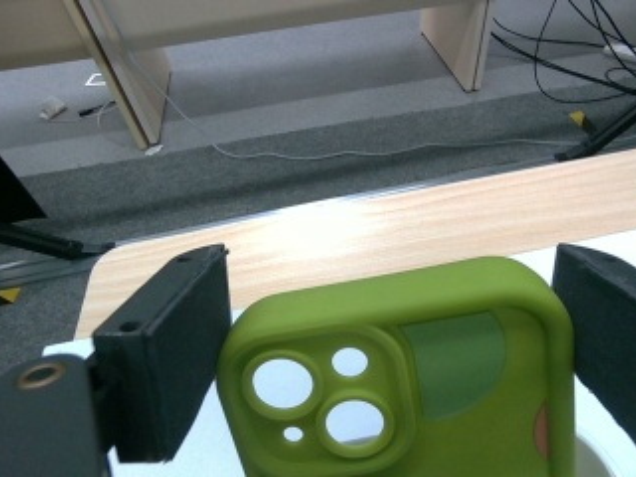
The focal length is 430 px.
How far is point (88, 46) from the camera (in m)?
1.250
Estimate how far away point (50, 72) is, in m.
1.954
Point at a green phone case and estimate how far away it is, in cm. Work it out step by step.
Pixel: (422, 354)
Opposite edges: (219, 367), (571, 367)
Apparent size = 571 − 219 = 352 px
Real size ≈ 7.1 cm
Depth = focal length × real size ÷ apparent size = 430 × 7.1 ÷ 352 = 8.7 cm
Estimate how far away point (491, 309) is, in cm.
8.4
